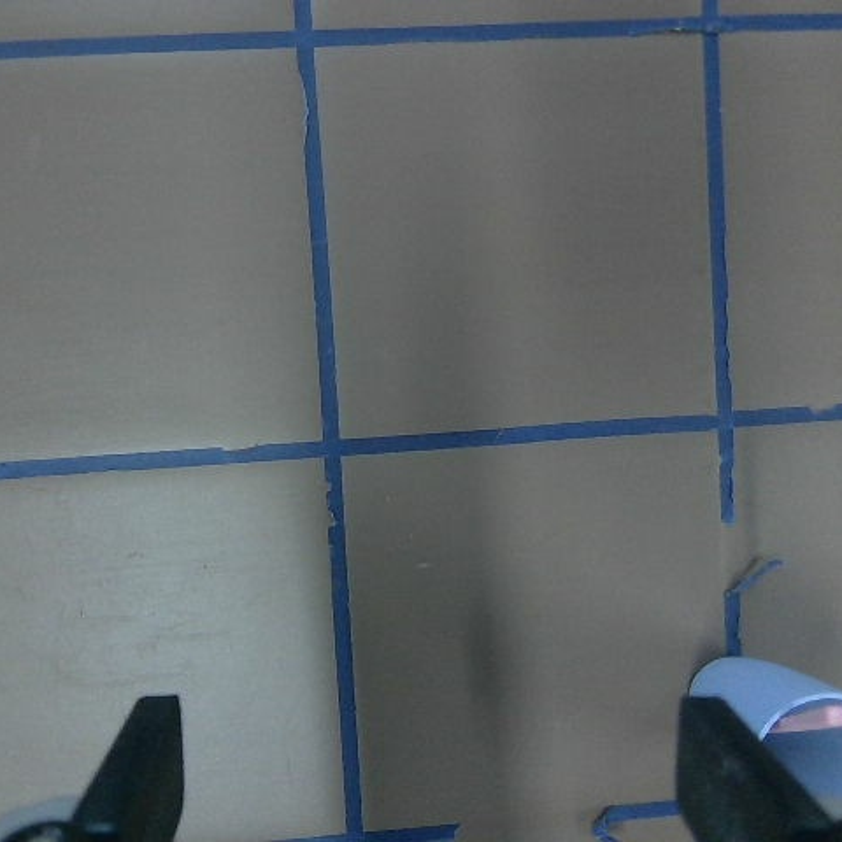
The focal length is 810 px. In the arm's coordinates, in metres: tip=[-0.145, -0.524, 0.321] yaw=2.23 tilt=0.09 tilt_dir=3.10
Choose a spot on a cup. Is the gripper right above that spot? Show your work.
Cup: at (830, 737)
Going straight down, the gripper lands at: (349, 502)
Gap right in the image: about 0.261 m
Gap up in the image: about -0.127 m
Image right, in the arm's axes = (cos(yaw), sin(yaw)) = (cos(2.23), sin(2.23)) = (-0.612, 0.790)
Image up, in the arm's axes = (-sin(yaw), cos(yaw)) = (-0.790, -0.612)
Move = gap right * image right + gap up * image up = 0.261 * (-0.612, 0.790) + (-0.127) * (-0.790, -0.612) = (-0.059, 0.284) m
Goal = tip + move = (-0.145, -0.524) + (-0.059, 0.284) = (-0.204, -0.240) m
Length of the move = sqrt((-0.059)^2 + 0.284^2) = 0.290 m
Lined up (within 0.02 m)? 0.290 >= 0.02, so no
